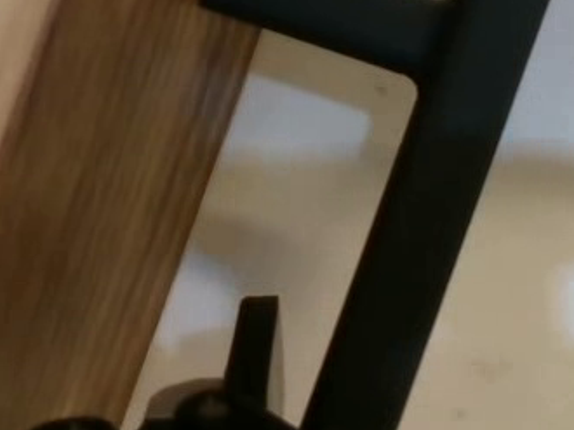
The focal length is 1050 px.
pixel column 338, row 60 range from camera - 24 cm
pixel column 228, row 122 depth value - 24 cm
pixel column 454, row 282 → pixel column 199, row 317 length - 6 cm
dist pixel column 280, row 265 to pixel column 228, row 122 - 4 cm
